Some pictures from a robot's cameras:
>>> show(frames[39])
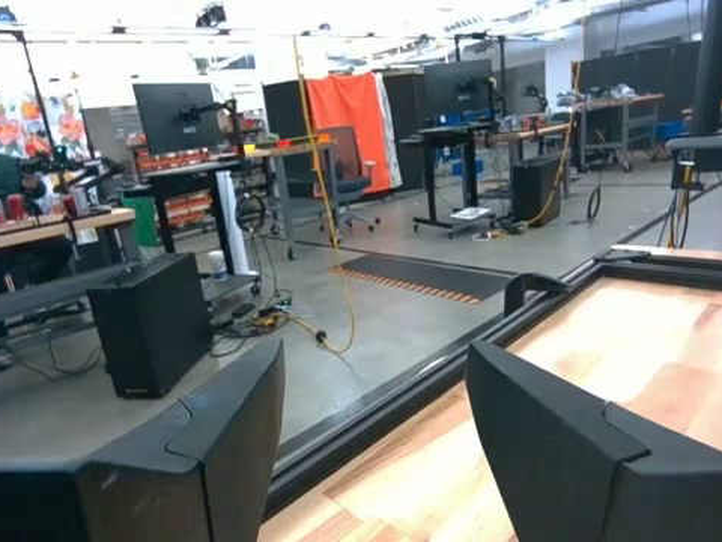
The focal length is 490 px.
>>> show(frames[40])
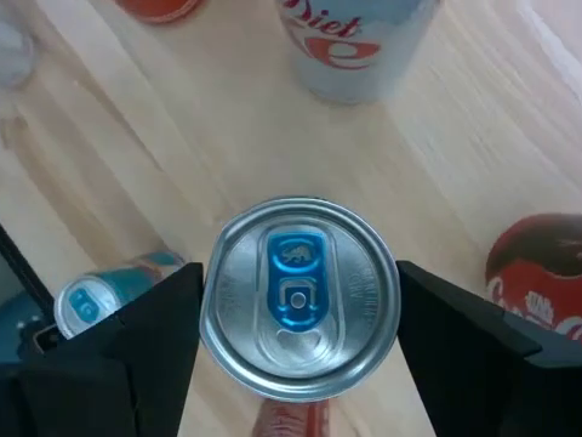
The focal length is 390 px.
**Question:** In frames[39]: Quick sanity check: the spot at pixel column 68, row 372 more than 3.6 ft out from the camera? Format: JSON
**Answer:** {"result": true}

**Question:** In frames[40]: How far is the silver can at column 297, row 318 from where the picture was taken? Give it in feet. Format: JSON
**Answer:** {"result_ft": 0.3}

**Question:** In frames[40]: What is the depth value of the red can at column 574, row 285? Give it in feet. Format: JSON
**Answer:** {"result_ft": 0.5}

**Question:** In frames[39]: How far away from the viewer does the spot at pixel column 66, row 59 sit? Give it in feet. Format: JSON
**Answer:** {"result_ft": 13.7}

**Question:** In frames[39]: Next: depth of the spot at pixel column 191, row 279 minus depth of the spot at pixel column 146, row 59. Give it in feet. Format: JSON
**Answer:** {"result_ft": -7.1}

